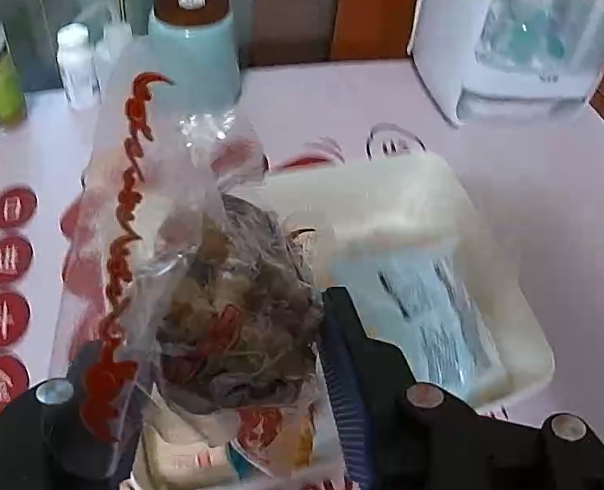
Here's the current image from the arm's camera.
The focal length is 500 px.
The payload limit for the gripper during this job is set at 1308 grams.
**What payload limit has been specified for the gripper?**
The specified payload limit is 1308 grams.

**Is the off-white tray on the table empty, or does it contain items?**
The tray contains items.

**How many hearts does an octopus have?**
An octopus has three hearts.

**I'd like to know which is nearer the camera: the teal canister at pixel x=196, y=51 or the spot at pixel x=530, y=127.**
The teal canister at pixel x=196, y=51.

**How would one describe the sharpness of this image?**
Somewhat soft and blurry

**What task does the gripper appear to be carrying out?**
It appears to be moving a clear plastic bag of dark, mixed contents into or out of a tray.

